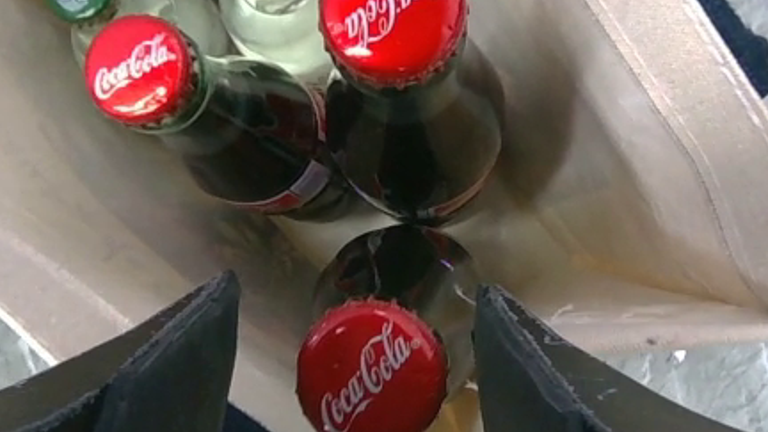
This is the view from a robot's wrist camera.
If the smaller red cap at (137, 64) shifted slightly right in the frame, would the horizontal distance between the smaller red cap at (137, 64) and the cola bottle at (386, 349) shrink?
yes

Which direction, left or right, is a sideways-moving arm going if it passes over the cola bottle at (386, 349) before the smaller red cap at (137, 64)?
left

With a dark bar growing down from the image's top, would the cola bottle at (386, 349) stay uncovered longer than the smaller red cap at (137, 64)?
yes

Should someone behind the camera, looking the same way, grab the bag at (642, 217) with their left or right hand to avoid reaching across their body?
right

